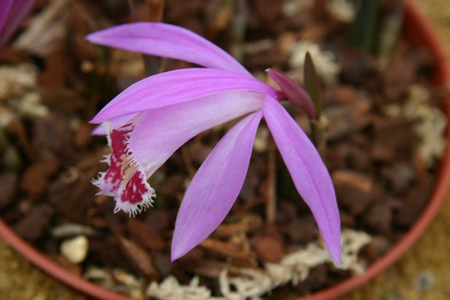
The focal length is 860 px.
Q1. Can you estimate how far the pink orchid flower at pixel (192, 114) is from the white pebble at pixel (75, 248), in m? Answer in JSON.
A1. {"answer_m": 0.076}

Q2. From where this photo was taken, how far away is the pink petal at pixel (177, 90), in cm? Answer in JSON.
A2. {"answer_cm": 19.9}

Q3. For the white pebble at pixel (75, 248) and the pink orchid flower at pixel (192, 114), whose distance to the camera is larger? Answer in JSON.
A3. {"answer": "white pebble"}

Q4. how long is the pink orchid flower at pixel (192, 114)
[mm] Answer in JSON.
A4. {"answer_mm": 74}

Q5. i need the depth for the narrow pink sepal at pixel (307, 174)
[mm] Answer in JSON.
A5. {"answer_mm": 203}

